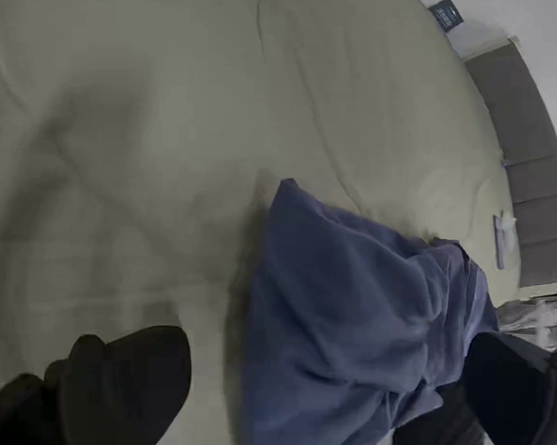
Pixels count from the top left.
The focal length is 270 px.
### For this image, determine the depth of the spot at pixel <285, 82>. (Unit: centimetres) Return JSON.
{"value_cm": 16.7}

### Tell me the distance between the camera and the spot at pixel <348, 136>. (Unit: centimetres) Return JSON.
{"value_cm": 20.2}

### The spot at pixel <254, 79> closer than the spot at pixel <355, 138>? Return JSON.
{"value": true}

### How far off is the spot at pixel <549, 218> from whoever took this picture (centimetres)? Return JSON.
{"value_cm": 63.5}

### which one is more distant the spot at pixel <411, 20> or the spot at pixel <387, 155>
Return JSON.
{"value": "spot at pixel <411, 20>"}

